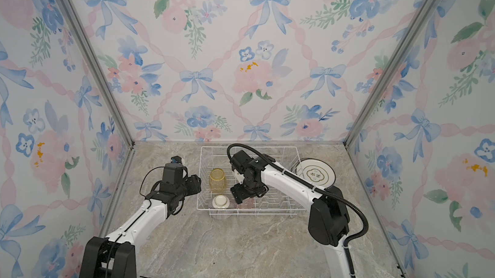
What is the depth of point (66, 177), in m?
0.765
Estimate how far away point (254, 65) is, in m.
0.942
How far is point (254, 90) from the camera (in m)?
1.035
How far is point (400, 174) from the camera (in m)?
0.898
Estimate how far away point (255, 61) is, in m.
0.932
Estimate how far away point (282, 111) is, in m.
1.112
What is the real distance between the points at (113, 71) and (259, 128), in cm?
72.5
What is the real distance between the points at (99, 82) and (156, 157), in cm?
41.3
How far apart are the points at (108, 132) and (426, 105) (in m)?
1.271
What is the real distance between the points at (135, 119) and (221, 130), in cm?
44.1
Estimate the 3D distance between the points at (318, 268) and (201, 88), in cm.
87.3
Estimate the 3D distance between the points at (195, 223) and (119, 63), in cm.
72.4
